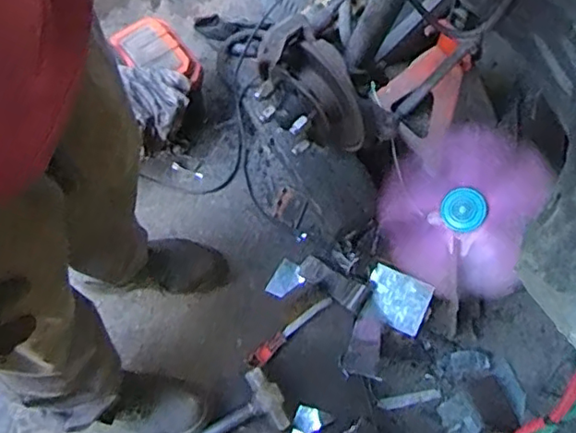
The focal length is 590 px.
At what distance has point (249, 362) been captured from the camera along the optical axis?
1.187m

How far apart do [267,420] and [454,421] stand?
1.216 feet

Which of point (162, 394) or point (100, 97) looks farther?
point (162, 394)

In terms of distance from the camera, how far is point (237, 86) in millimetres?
1355

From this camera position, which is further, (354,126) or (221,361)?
(221,361)

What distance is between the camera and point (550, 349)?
47.70 inches

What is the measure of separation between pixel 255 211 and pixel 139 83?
0.373 meters

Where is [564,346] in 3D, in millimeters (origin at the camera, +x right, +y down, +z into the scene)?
(567, 267, 1211)

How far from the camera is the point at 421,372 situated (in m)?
1.203

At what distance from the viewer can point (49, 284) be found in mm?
708

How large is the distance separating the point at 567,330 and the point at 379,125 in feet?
1.362

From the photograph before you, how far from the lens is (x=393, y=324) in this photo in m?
1.227

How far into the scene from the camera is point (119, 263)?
0.978m

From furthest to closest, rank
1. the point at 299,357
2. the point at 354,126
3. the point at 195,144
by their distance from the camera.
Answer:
the point at 195,144
the point at 299,357
the point at 354,126

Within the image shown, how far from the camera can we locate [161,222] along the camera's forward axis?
51.72 inches

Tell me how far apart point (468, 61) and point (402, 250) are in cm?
41.0

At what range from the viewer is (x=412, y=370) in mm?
1204

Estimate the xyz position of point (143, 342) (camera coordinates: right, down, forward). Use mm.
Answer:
(-300, 262, 1218)

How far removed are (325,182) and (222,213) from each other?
0.261 m

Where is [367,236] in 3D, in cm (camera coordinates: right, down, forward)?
(17.3, 4.4, 127.6)

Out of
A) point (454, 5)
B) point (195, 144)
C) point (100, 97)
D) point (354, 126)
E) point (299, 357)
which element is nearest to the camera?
point (100, 97)

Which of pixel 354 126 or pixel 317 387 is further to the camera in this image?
pixel 317 387

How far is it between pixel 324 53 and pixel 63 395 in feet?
2.228
